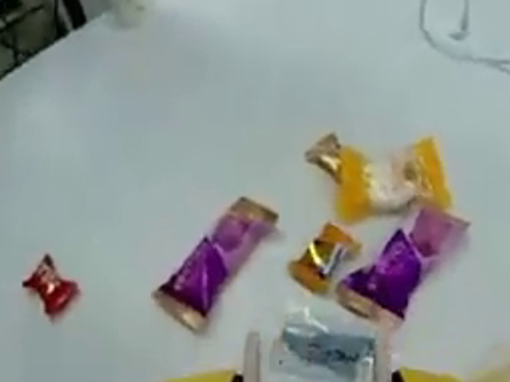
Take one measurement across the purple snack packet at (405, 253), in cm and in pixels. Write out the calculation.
Physical size ≈ 7.4 cm
Endpoints: (363, 314), (436, 210)
Size in the image = √((436 − 363)² + (314 − 210)²) = 127 px
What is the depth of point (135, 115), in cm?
37.3
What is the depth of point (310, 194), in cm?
28.9
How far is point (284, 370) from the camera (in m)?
0.207
